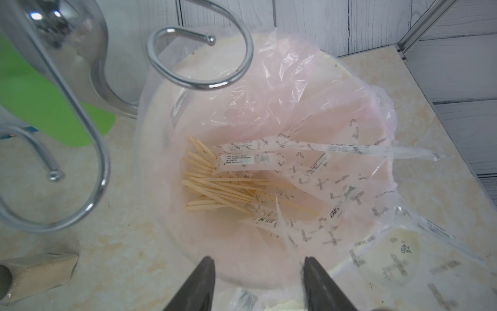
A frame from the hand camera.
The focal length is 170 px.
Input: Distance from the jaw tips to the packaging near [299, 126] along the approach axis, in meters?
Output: About 0.128m
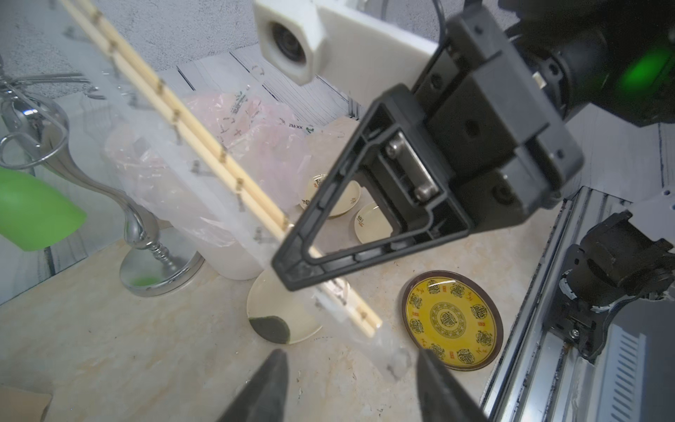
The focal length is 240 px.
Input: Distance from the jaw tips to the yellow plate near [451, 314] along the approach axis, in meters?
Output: About 0.213m
